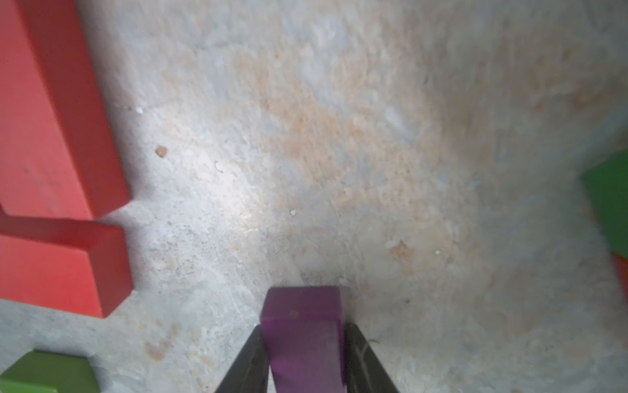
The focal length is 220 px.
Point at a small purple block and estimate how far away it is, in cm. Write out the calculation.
Position in the image: (302, 318)
Edge pixels: (264, 341), (343, 339)
Size in pixels = sqrt((343 - 264)^2 + (341 - 339)^2) = 79 px
Physical size: about 2.9 cm
Distance = focal length * physical size / size in pixels = 220 * 2.9 / 79 = 8.1 cm
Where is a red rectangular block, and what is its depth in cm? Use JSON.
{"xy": [62, 179], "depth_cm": 6.5}
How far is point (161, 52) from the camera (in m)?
0.07
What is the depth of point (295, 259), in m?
0.09
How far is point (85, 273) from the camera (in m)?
0.08
